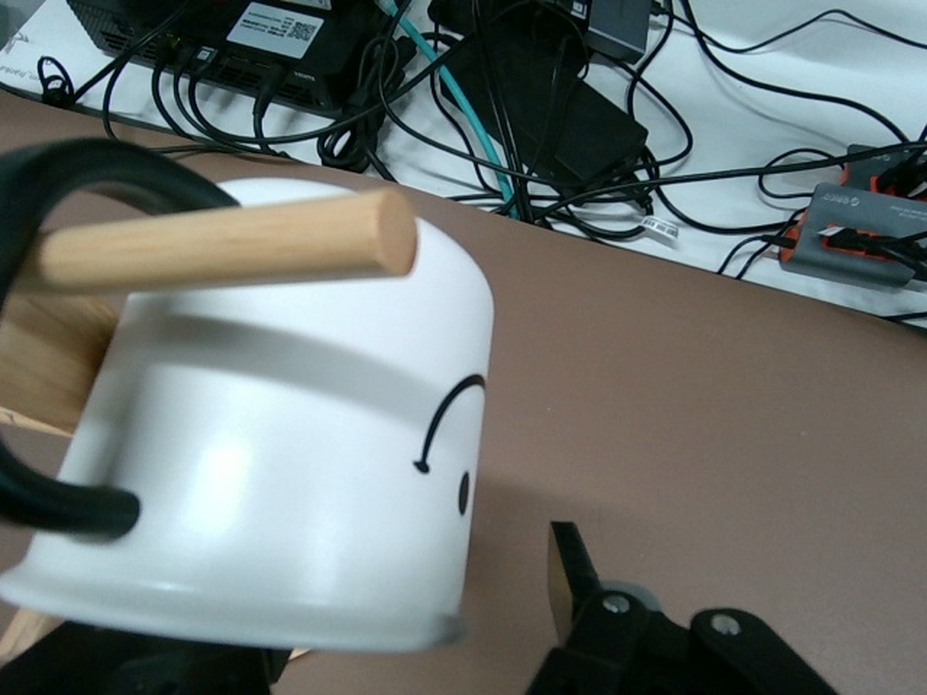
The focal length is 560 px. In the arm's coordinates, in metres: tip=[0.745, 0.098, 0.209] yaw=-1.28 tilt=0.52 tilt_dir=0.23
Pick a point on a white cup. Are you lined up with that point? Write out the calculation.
White cup: pixel (287, 427)
Spot straight below the gripper: (432, 565)
Gap right in the image ≈ -0.022 m
Gap up in the image ≈ 0.016 m
Image right, in the arm's axes = (cos(yaw), sin(yaw)) = (cos(-1.28), sin(-1.28)) = (0.287, -0.958)
Image up, in the arm's axes = (-sin(yaw), cos(yaw)) = (0.958, 0.287)
Move = gap right × image right + gap up × image up = -0.022 × (0.287, -0.958) + 0.016 × (0.958, 0.287) = (0.009, 0.026) m
Goal = tip + move = (0.745, 0.098) + (0.009, 0.026) = (0.754, 0.124) m
Distance to move = √(0.009² + 0.026²) = 0.028 m
Lined up (within 0.02 m)? 0.028 ≥ 0.02, so no
